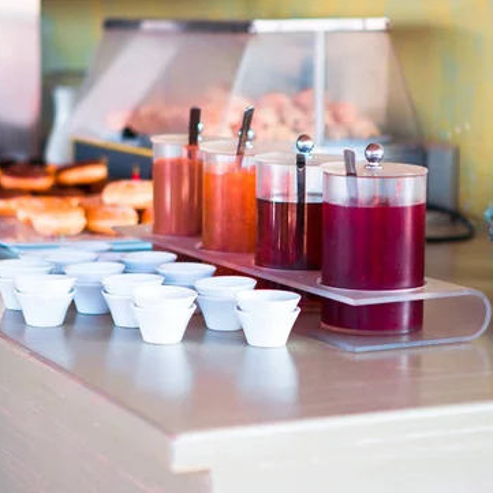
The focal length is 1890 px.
Input: Not the length, the width: how wide is the glass jar at (374, 242)?
Output: 11 cm
Input: Pick the farther one: the pastry at (38, 206) or the jar lid at (376, 165).
Output: The pastry
Input: Compare the depth of the food display case at (242, 75) and the glass jar at (374, 242); which is closer to the camera?
Output: The glass jar
Input: how big is the glass jar at (374, 242) lengthwise
Output: 21 cm
Input: Measure the jar lid at (376, 165) for me, longest side.
Output: 12 cm
